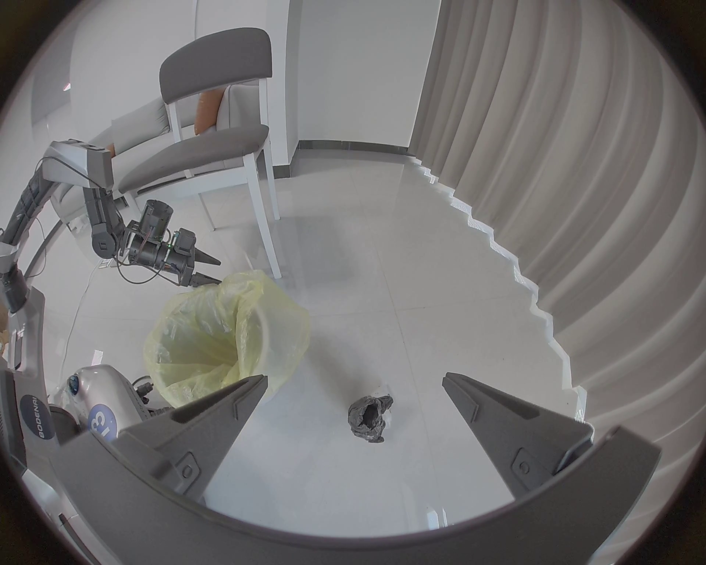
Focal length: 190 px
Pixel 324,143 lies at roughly 1617 mm from the camera.
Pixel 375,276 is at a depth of 710 mm.
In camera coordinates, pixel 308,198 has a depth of 1021 mm.
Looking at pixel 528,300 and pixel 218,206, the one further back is pixel 218,206.
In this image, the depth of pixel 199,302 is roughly 317 mm.
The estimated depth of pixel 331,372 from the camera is 489 mm.
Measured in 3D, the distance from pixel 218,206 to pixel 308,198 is 542 mm.
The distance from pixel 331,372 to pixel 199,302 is 361 mm.
